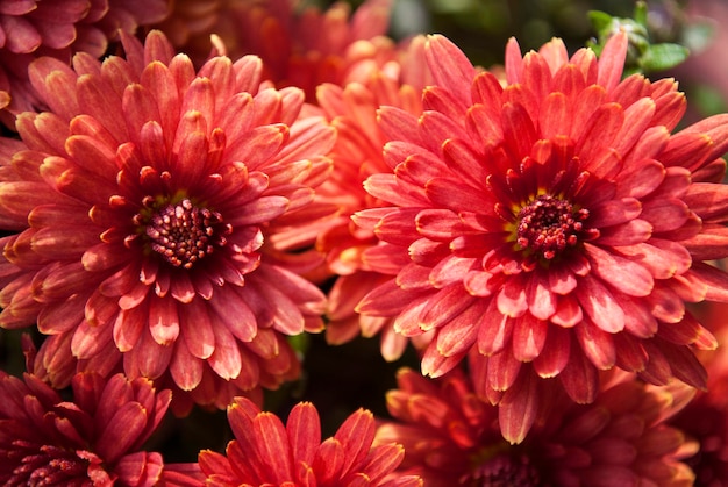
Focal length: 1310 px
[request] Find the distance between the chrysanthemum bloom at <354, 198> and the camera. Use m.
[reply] 0.221 m
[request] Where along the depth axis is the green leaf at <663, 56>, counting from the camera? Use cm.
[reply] 22.9 cm
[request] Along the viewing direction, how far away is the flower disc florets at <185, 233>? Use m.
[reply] 0.205 m
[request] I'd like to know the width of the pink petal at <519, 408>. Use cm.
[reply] 0.6 cm
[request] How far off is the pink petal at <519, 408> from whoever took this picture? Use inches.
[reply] 7.9 in
